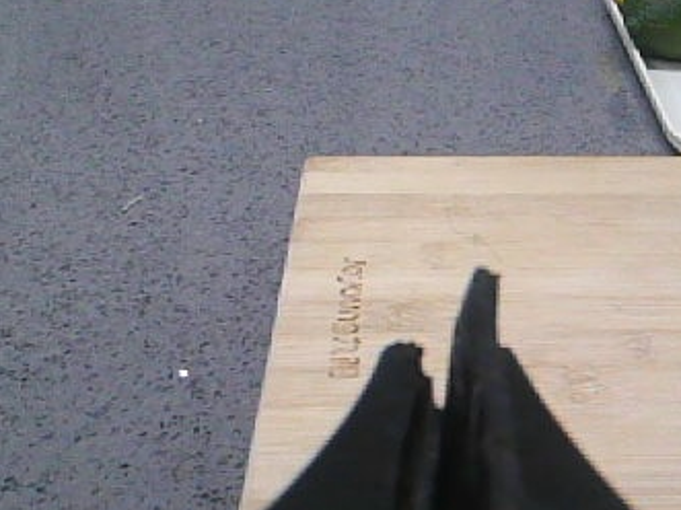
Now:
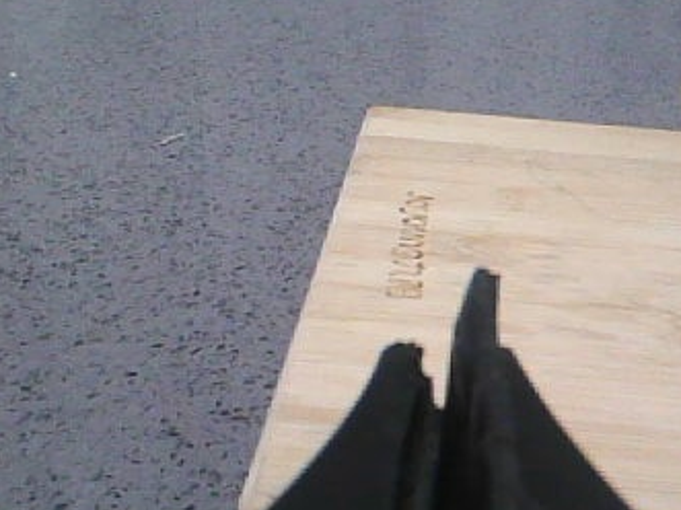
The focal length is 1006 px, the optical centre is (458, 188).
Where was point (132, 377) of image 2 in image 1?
[126, 468]
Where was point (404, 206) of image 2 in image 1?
[340, 274]
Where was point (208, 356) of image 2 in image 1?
[187, 441]
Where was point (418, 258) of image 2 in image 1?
[355, 332]
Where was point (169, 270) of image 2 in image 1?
[145, 353]
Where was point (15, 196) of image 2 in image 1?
[1, 286]
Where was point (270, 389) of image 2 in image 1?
[240, 469]
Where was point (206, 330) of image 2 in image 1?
[182, 413]
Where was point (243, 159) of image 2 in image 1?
[198, 219]
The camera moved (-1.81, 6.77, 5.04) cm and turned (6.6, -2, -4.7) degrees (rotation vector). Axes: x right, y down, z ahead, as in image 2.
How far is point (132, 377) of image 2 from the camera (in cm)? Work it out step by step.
In image 1: (126, 468)
Lens distortion: small
Without the rotation = (126, 468) rotated by (-6.6, 2, 4.7) degrees = (126, 565)
Shift in y = 565 − 377 = 188 px
Pixels from centre = 565 − 188 = 377 px
Depth = (focal length × move down − pixels from centre × move ahead) / shift = (1006 × 6.77 − 377 × 5.04) / 188 = (6810.62 − 1900.08) / 188 = 4910.54 / 188 = 26.1 cm
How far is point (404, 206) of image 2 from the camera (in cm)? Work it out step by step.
In image 1: (340, 274)
Lens distortion: small
Without the rotation = (340, 274) rotated by (-6.6, 2, 4.7) degrees = (362, 383)
Shift in y = 383 − 206 = 177 px
Pixels from centre = 383 − 188 = 195 px
Depth = (focal length × move down − pixels from centre × move ahead) / shift = (1006 × 6.77 − 195 × 5.04) / 177 = (6810.62 − 982.8) / 177 = 5827.82 / 177 = 32.9 cm
